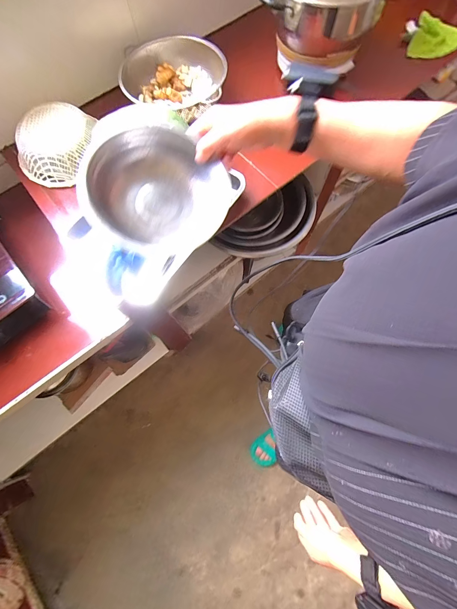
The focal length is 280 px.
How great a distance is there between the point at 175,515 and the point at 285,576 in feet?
1.664

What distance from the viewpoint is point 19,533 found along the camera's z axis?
114.4cm

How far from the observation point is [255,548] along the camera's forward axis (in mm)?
1182

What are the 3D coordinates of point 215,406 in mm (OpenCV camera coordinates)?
(-66, 500, 1378)

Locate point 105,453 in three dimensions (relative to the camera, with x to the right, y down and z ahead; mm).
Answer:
(-573, 693, 1300)

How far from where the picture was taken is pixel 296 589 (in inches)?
44.55

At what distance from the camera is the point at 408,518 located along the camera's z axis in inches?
6.99

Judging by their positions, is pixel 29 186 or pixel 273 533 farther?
pixel 273 533

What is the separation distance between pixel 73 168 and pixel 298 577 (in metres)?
1.692

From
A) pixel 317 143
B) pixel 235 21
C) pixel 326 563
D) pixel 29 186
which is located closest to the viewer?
pixel 317 143

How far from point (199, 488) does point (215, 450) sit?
16.4cm

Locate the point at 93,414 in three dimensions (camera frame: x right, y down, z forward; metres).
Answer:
(-0.652, 0.530, 1.347)

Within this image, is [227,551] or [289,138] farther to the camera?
[227,551]

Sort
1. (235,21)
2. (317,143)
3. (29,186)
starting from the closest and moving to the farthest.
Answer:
(317,143) → (29,186) → (235,21)

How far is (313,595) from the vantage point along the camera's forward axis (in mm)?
1130

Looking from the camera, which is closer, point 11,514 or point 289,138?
point 289,138

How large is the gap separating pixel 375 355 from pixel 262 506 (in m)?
1.332

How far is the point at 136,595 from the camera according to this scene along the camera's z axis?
1131mm

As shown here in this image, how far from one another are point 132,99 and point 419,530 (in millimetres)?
976

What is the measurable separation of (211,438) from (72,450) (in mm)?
648

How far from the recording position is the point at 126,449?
1.308 m

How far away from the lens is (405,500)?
181 mm

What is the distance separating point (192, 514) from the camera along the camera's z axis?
1.210 metres
